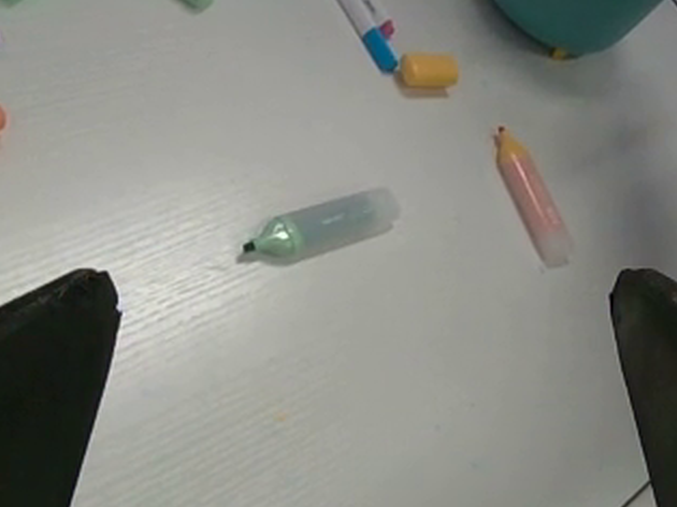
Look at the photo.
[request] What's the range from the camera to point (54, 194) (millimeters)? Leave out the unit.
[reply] 427
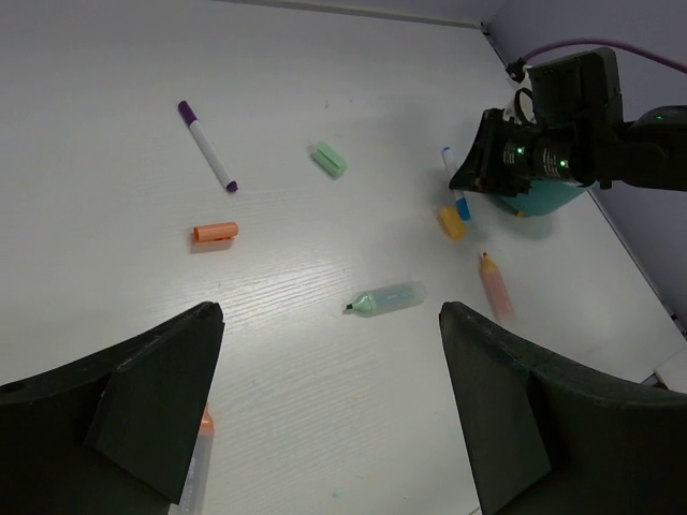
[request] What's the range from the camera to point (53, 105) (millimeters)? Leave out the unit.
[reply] 405
